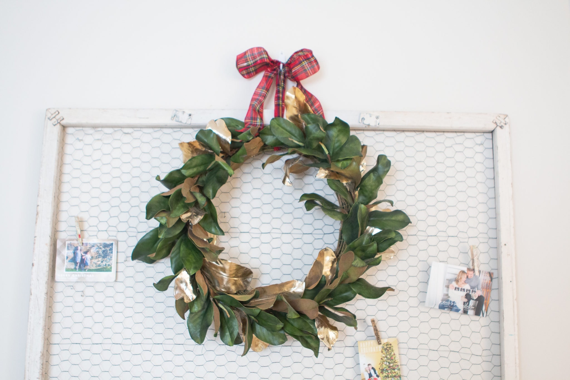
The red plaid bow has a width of 166 millimetres.
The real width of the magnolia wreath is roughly 518 millimetres.
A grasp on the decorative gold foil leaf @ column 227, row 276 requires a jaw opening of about 65 millimetres.
